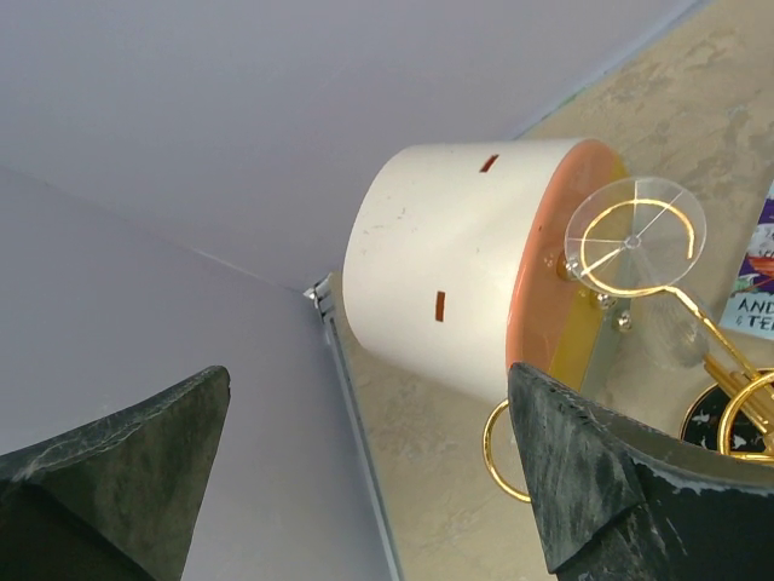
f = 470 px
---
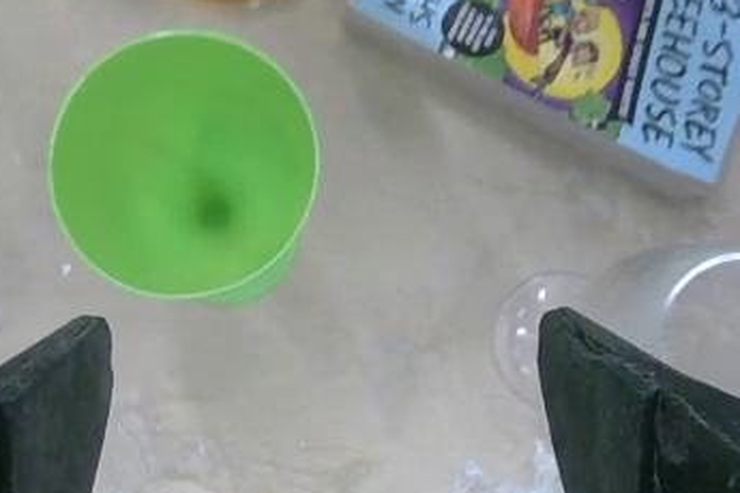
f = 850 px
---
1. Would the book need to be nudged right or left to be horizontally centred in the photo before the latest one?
Left.
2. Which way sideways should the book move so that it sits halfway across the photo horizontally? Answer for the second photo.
Left.
